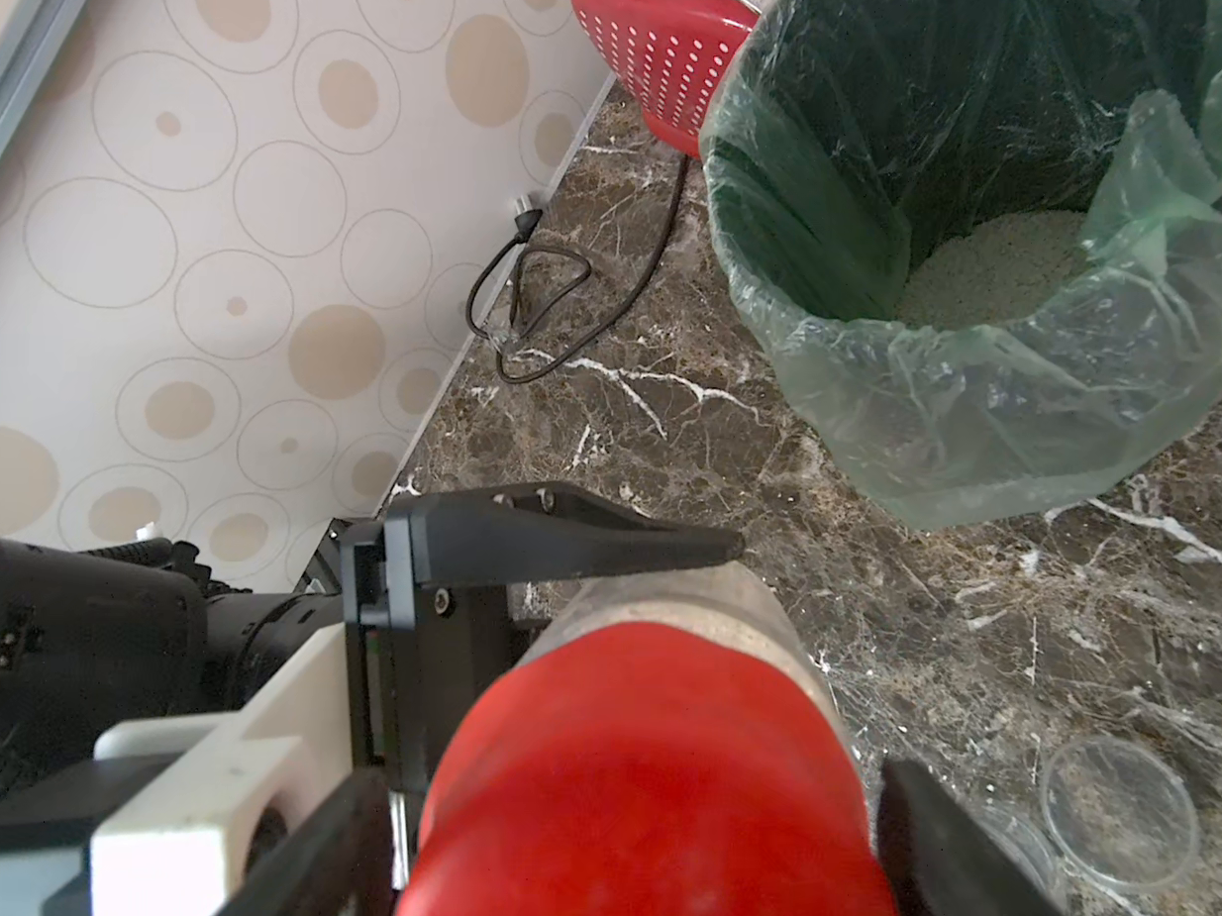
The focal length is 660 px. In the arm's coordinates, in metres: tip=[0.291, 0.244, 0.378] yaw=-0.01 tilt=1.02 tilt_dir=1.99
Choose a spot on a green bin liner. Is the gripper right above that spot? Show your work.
Green bin liner: pixel (1061, 33)
Spot straight below the gripper: (636, 802)
Error right in the picture ≈ 0.103 m
Error up in the picture ≈ 0.288 m
Picture right, in the arm's axes = (cos(yaw), sin(yaw)) = (cos(-0.01), sin(-0.01)) = (1.000, -0.010)
Picture up, in the arm's axes = (-sin(yaw), cos(yaw)) = (0.010, 1.000)
Move = error right * picture right + error up * picture up = 0.103 * (1.000, -0.010) + 0.288 * (0.010, 1.000) = (0.106, 0.287) m
Goal = tip + move = (0.291, 0.244) + (0.106, 0.287) = (0.397, 0.531) m
Length of the move = sqrt(0.106^2 + 0.287^2) = 0.306 m
Lined up (within 0.02 m)? 0.306 >= 0.02, so no
